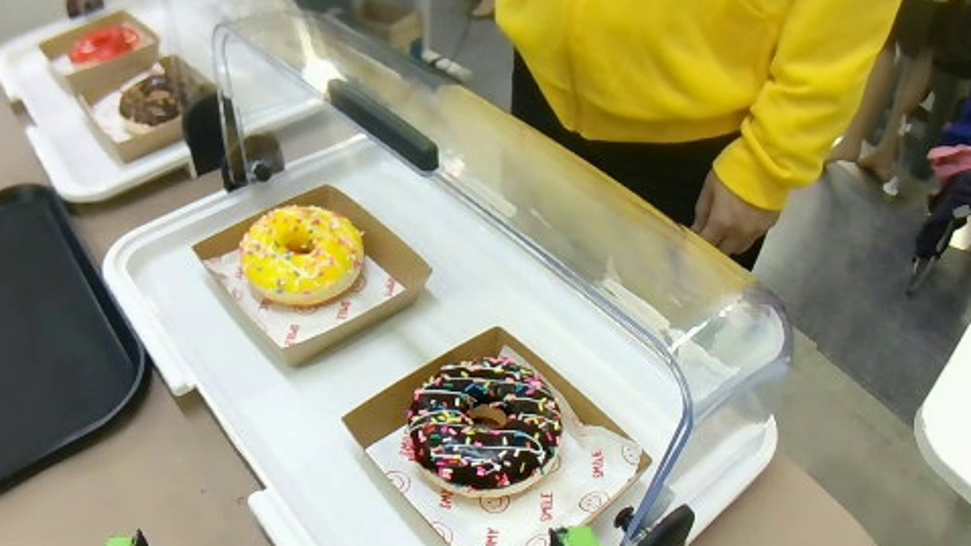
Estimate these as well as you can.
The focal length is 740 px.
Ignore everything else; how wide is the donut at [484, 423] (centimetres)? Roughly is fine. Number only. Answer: 9
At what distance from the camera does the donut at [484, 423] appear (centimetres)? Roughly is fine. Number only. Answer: 45
